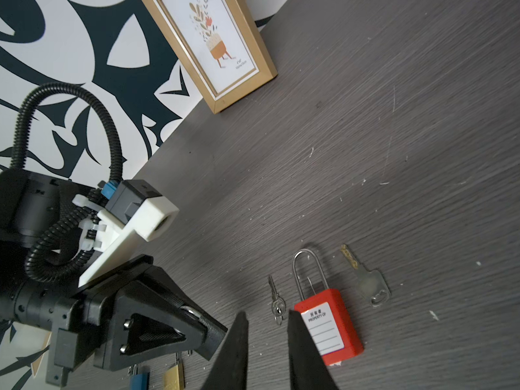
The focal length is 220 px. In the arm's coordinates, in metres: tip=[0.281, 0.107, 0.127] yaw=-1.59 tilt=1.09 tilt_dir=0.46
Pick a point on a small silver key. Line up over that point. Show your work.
Small silver key: at (372, 287)
Going straight down, the gripper lands at: (364, 314)
Gap right in the picture ~ 0.011 m
Gap up in the picture ~ 0.018 m
Picture right, in the arm's axes = (cos(yaw), sin(yaw)) = (cos(-1.59), sin(-1.59)) = (-0.019, -1.000)
Picture up, in the arm's axes = (-sin(yaw), cos(yaw)) = (1.000, -0.019)
Move = gap right * picture right + gap up * picture up = 0.011 * (-0.019, -1.000) + 0.018 * (1.000, -0.019) = (0.018, -0.011) m
Target = tip + move = (0.281, 0.107) + (0.018, -0.011) = (0.299, 0.096) m
Length of the move = sqrt(0.018**2 + (-0.011)**2) = 0.021 m
Lined up before moving (within 0.02 m)? 0.021 >= 0.02, so no
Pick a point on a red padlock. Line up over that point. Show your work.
Red padlock: at (322, 310)
Going straight down, the gripper lands at: (364, 314)
Gap right in the picture ~ -0.025 m
Gap up in the picture ~ 0.003 m
Picture right, in the arm's axes = (cos(yaw), sin(yaw)) = (cos(-1.59), sin(-1.59)) = (-0.019, -1.000)
Picture up, in the arm's axes = (-sin(yaw), cos(yaw)) = (1.000, -0.019)
Move = gap right * picture right + gap up * picture up = -0.025 * (-0.019, -1.000) + 0.003 * (1.000, -0.019) = (0.003, 0.025) m
Target = tip + move = (0.281, 0.107) + (0.003, 0.025) = (0.284, 0.132) m
Length of the move = sqrt(0.003**2 + 0.025**2) = 0.025 m
Lined up before moving (within 0.02 m)? 0.025 >= 0.02, so no
